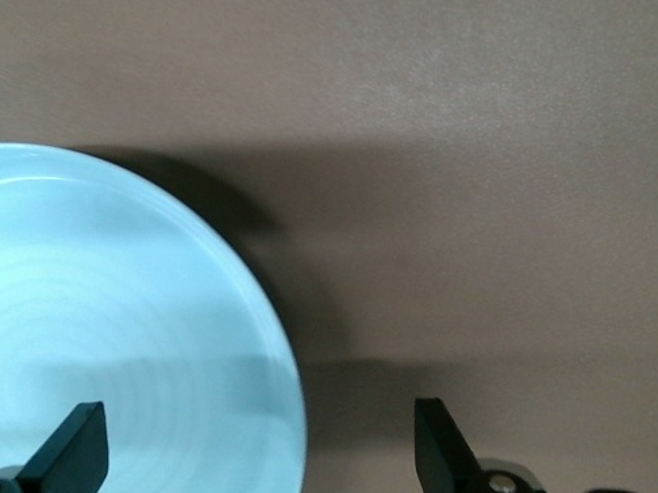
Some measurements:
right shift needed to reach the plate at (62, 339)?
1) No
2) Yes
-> 1)
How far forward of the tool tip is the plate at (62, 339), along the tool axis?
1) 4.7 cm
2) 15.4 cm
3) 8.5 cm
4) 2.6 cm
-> 4)
